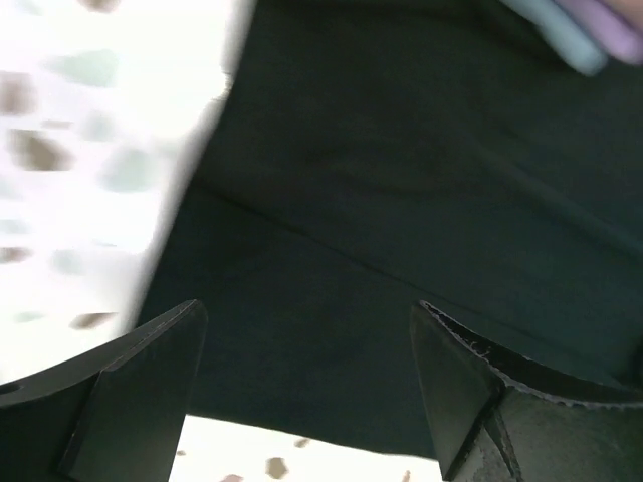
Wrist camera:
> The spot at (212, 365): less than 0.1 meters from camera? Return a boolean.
False
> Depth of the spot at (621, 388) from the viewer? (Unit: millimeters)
349 millimeters
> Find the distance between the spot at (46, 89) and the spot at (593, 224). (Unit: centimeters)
35.7 centimeters
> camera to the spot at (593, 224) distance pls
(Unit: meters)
0.293 meters
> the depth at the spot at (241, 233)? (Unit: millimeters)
226 millimeters
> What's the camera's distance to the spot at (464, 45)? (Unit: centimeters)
23.4 centimeters
